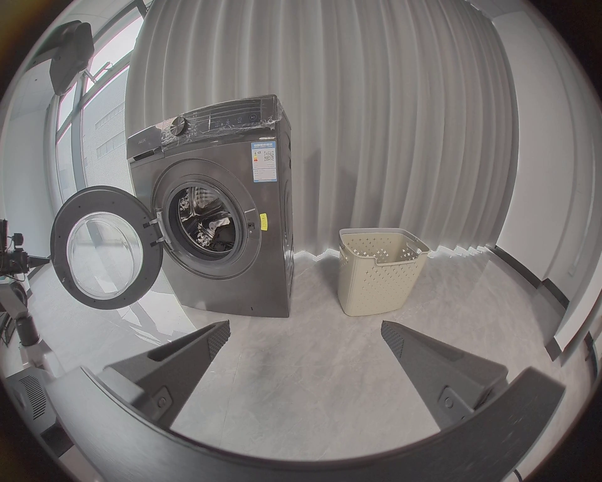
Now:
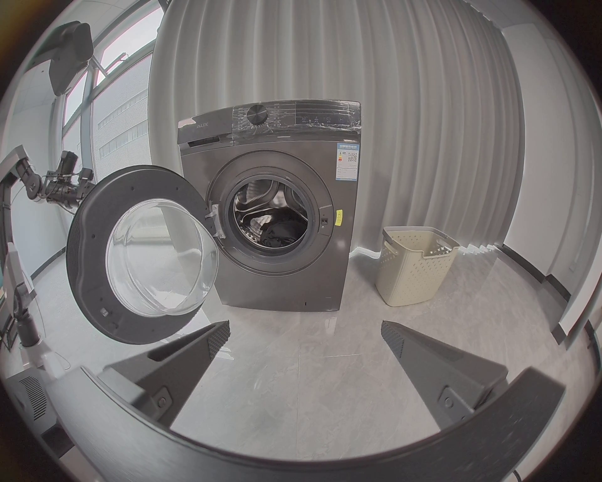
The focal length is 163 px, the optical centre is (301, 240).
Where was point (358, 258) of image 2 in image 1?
[327, 261]
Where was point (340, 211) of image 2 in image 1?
[263, 215]
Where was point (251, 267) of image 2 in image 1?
[196, 271]
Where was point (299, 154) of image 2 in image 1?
[217, 160]
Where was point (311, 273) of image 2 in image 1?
[249, 279]
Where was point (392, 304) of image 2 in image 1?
[349, 313]
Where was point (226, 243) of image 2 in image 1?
[173, 247]
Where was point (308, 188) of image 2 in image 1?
[230, 192]
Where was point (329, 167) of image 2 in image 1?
[246, 169]
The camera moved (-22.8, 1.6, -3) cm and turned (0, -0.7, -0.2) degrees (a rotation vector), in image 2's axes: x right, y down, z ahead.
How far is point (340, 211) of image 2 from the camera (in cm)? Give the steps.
Same point in image 1: (263, 215)
Lens distortion: small
Corrected for the turn = (263, 215) rotated by (0, 0.7, 0.2) degrees = (265, 215)
Parallax in x = 265 - 340 = -75 px
Pixels from centre = 265 - 301 = -36 px
Depth = (focal length * move right - pixels from centre * move ahead) / parallax = (163 * (-22.8) - (-36) * (-3)) / (-75) = (-3716.4 - 108) / (-75) = -3824.4 / (-75) = 51.0 cm
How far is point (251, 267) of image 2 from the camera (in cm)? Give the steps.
Same point in image 1: (196, 271)
Lens distortion: too large to triangulate
Estimated depth ≈ 63.0 cm
